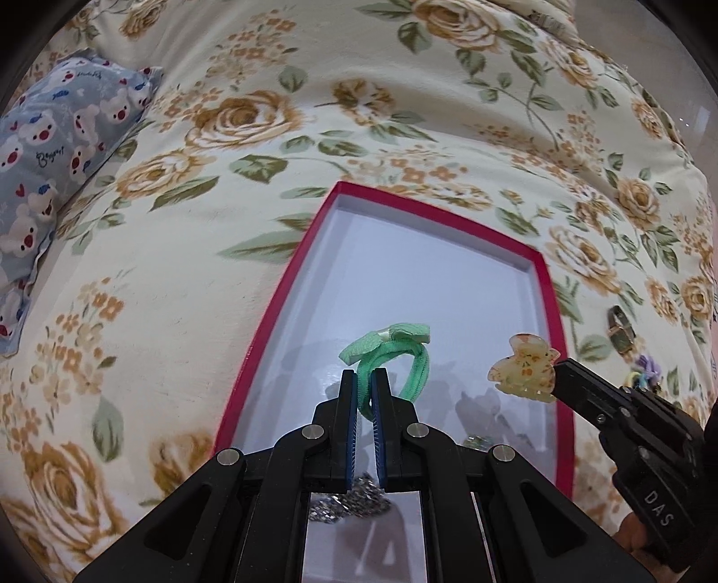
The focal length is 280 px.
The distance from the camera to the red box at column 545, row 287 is 22 cm.
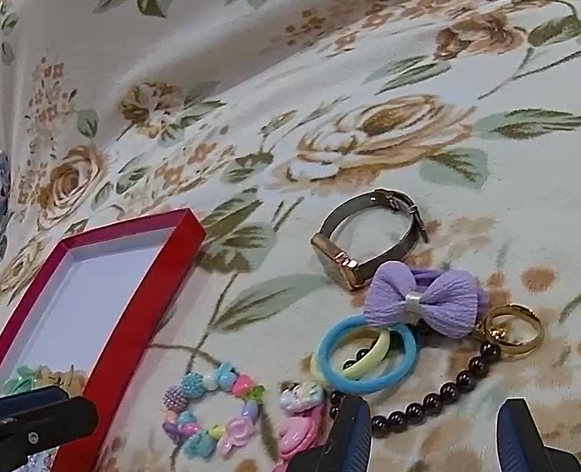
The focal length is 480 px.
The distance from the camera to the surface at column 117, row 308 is 37 cm.
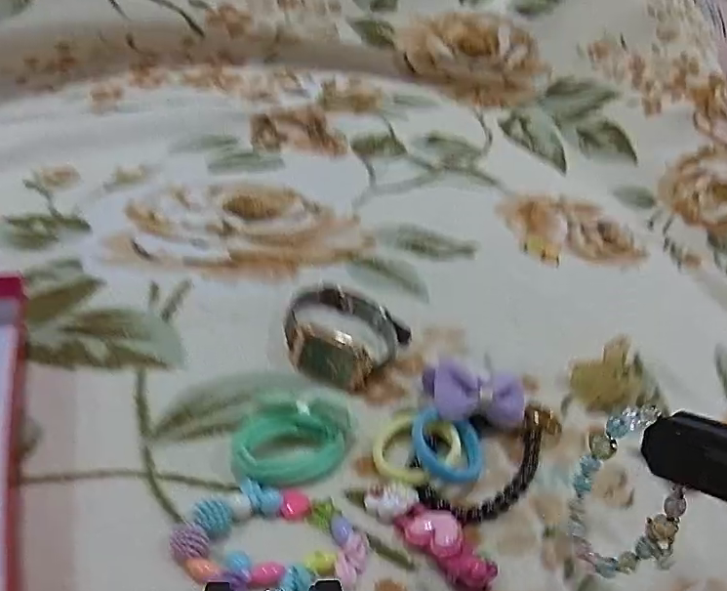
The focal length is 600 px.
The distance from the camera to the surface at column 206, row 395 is 26 cm.
